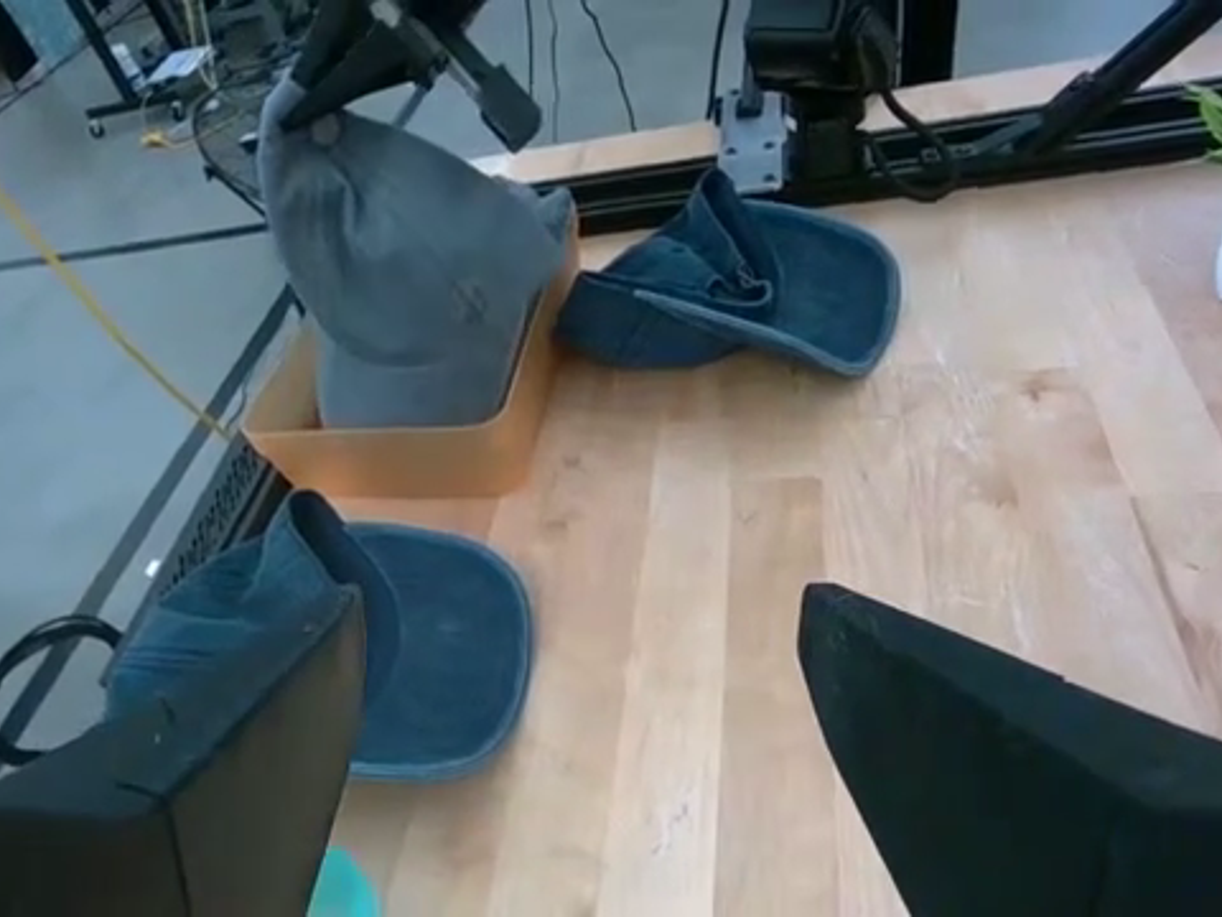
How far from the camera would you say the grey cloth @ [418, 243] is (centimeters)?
49.8

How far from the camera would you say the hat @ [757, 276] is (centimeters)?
55.6

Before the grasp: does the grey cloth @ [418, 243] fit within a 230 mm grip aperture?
yes

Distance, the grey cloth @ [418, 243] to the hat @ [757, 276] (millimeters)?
231

